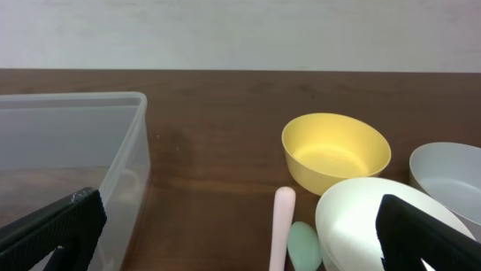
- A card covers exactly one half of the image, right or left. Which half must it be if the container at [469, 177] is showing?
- Left.
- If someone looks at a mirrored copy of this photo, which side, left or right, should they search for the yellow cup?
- Left.
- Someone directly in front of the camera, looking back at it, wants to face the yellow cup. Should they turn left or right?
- Left.
